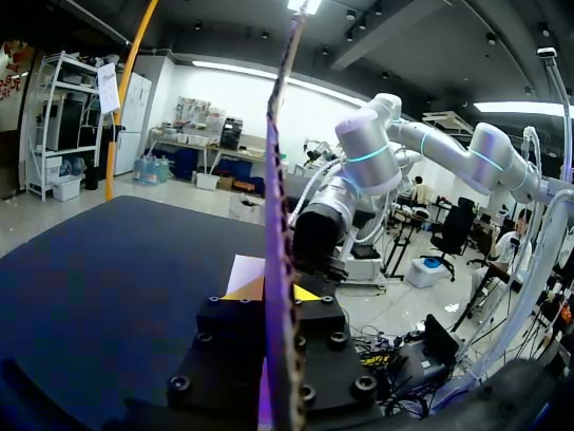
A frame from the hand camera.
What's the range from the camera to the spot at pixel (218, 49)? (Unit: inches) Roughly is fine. From where the picture was taken, the spot at pixel (218, 49) is about 138 in away.
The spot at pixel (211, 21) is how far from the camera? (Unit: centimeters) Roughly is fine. In camera coordinates, the spot at pixel (211, 21) has a depth of 295 cm.
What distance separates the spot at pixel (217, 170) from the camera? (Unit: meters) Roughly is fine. From the viewpoint of this photo, the spot at pixel (217, 170) is 4.28 m away.
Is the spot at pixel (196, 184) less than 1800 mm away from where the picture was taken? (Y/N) N
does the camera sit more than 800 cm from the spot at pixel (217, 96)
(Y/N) N
